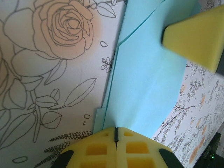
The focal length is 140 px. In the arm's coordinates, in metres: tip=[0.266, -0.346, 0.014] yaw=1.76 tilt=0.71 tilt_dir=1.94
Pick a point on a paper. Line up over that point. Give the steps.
Paper: at (147, 80)
Spot straight below the gripper: (113, 132)
Offset right in the image: about 0.032 m
Offset up in the image: about 0.031 m
Image right, in the arm's axes = (cos(yaw), sin(yaw)) = (cos(1.76), sin(1.76)) = (-0.188, 0.982)
Image up, in the arm's axes = (-sin(yaw), cos(yaw)) = (-0.982, -0.188)
Move = offset right * image right + offset up * image up = 0.032 * (-0.188, 0.982) + 0.031 * (-0.982, -0.188) = (-0.036, 0.026) m
New position = tip + move = (0.266, -0.346) + (-0.036, 0.026) = (0.230, -0.320) m
Length of the move = sqrt((-0.036)^2 + 0.026^2) = 0.044 m
Lined up before the move (within 0.02 m)? 0.044 >= 0.02, so no
